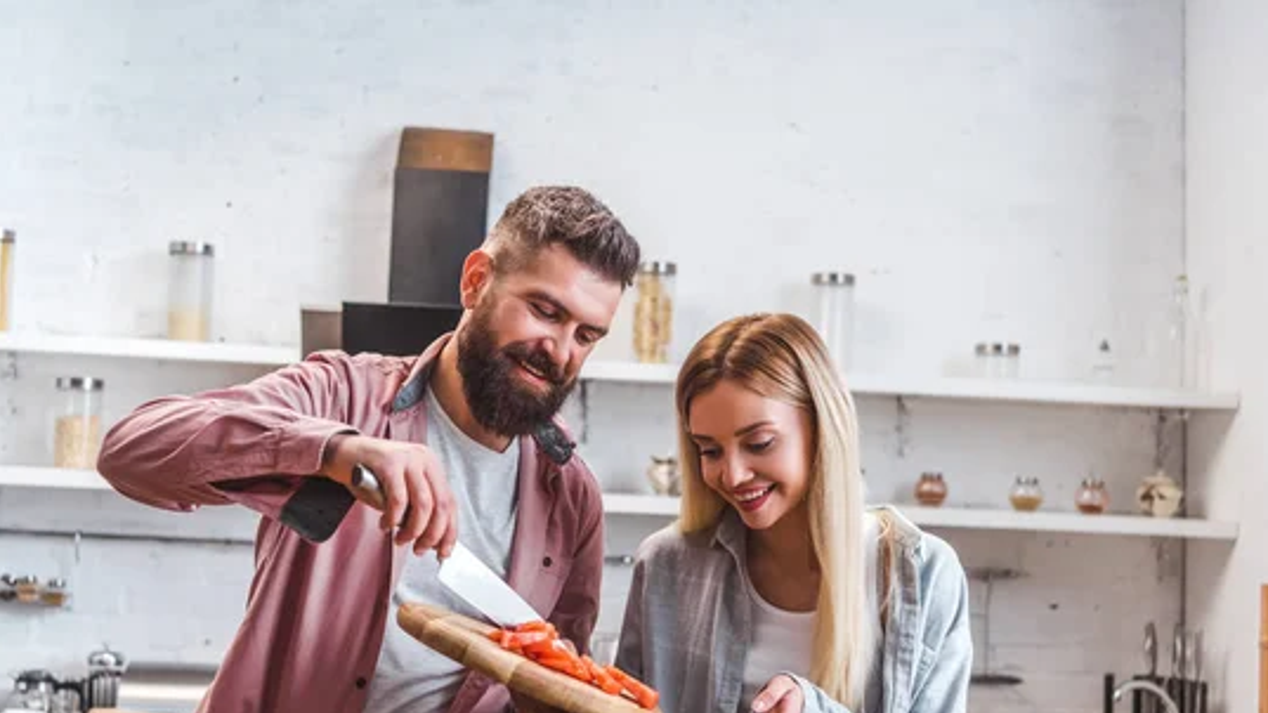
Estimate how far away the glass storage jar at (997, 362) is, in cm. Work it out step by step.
Endpoints: (974, 359), (1020, 359)
True size: about 13.5 cm
Size in pixels = 1020 - 974 = 46 px
Focal length: about 1670 px
Depth = focal length * true size / size in pixels = 1670 * 13.5 / 46 = 490.1 cm
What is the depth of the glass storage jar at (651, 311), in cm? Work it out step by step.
Endpoints: (657, 261), (649, 363)
True size: about 28.8 cm
Size in pixels = sqrt((657 - 649)^2 + (363 - 261)^2) = 102 px
Depth = focal length * true size / size in pixels = 1670 * 28.8 / 102 = 471.5 cm
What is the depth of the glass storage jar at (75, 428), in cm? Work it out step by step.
Endpoints: (80, 375), (75, 469)
True size: about 26.1 cm
Size in pixels = sqrt((80 - 75)^2 + (469 - 375)^2) = 94 px
Depth = focal length * true size / size in pixels = 1670 * 26.1 / 94 = 463.7 cm
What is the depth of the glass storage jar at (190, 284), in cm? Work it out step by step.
Endpoints: (192, 240), (189, 341)
True size: about 28.4 cm
Size in pixels = sqrt((192 - 189)^2 + (341 - 240)^2) = 101 px
Depth = focal length * true size / size in pixels = 1670 * 28.4 / 101 = 469.6 cm
